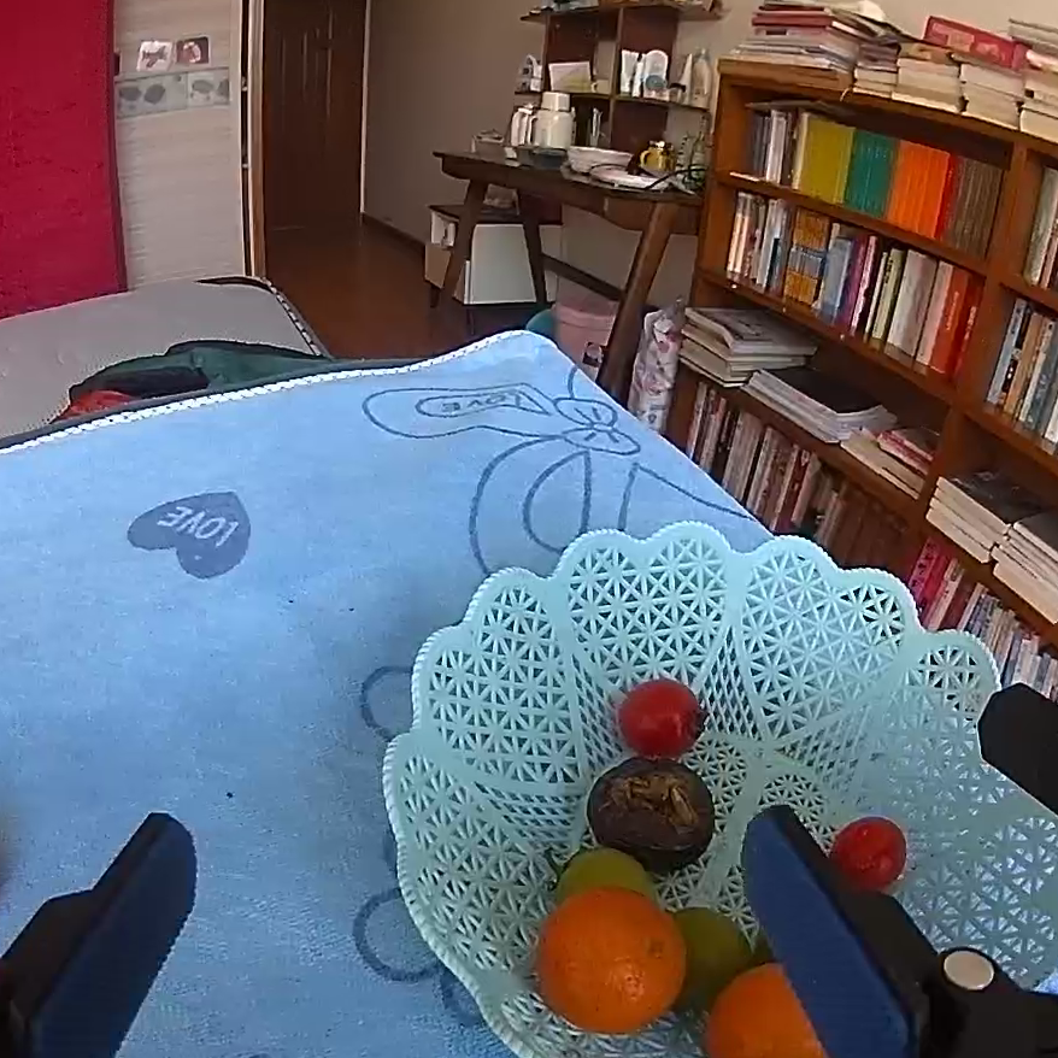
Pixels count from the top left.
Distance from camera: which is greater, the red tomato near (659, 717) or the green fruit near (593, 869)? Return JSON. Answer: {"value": "red tomato"}
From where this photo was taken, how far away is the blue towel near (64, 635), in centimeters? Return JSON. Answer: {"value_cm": 29.0}
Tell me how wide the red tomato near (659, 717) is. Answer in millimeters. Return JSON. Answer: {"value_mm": 28}
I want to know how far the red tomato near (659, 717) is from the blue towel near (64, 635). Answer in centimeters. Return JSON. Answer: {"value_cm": 24.6}
